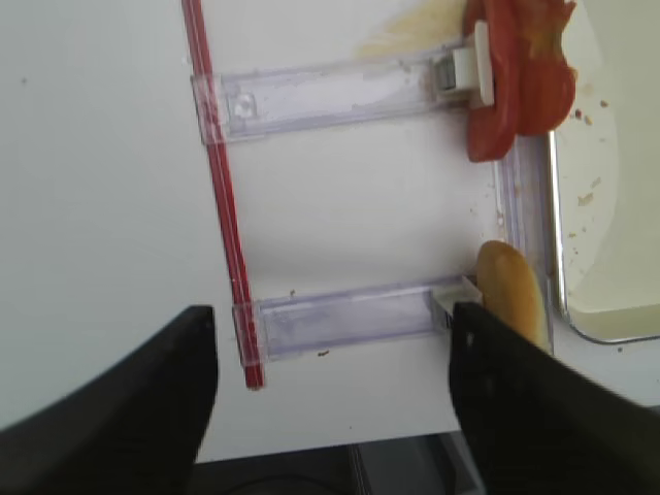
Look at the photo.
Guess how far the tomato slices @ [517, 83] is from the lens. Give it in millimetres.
244mm
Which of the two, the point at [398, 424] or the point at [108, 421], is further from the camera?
The point at [398, 424]
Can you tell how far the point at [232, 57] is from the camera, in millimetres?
285mm
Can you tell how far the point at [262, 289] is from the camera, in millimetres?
307mm
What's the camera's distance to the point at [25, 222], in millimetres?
298mm
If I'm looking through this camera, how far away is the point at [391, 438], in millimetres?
326mm
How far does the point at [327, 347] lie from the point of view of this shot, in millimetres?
314mm
